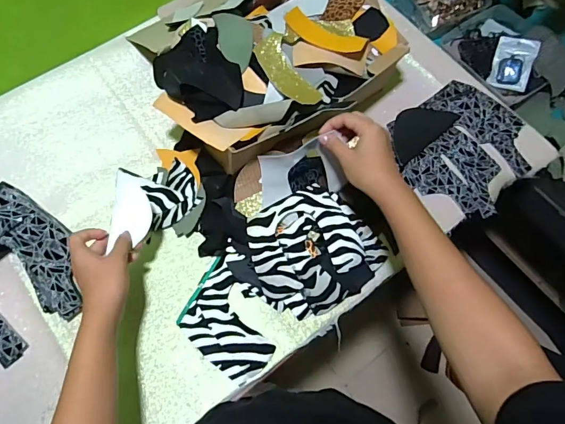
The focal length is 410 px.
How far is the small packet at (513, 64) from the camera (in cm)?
79.8
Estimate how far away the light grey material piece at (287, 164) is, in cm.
55.7
